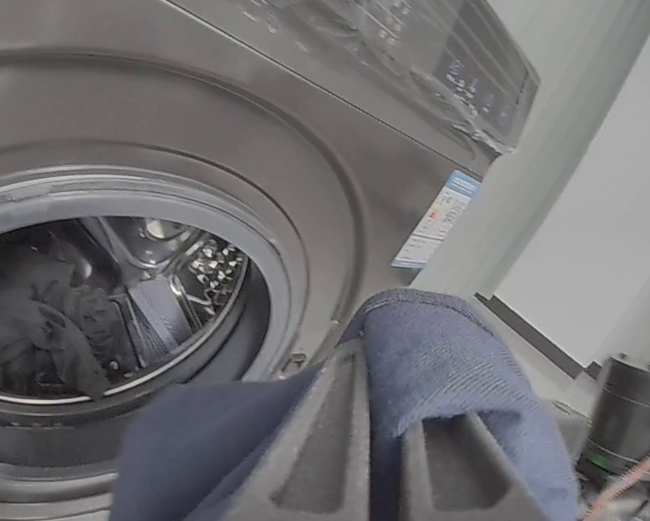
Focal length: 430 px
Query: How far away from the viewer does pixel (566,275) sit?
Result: Looks like 233.7 cm.
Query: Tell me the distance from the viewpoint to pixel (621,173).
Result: Depth: 211.2 cm.
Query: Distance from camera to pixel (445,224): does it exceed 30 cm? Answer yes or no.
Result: yes
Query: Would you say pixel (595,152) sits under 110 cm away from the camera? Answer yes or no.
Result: no
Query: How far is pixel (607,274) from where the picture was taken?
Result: I'd estimate 220.5 cm.
